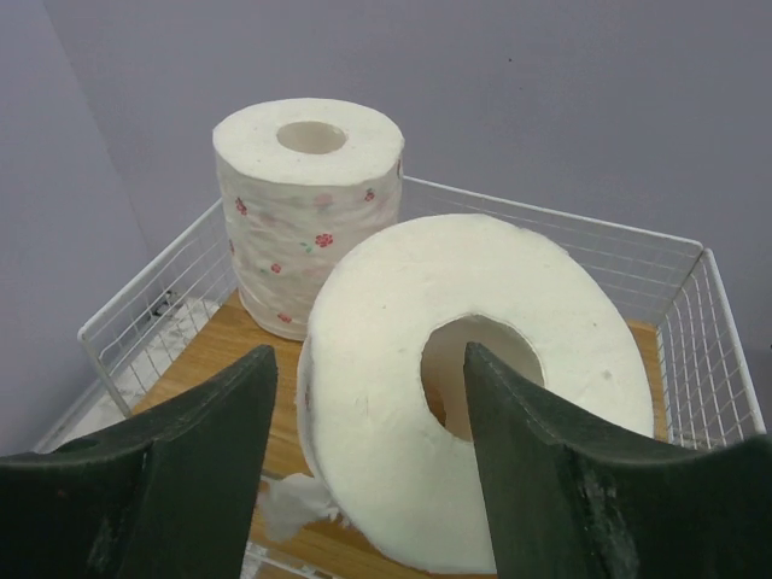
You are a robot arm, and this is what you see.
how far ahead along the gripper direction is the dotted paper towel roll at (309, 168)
123 mm
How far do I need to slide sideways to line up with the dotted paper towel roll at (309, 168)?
34 mm left
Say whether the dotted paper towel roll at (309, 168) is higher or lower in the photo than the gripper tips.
higher
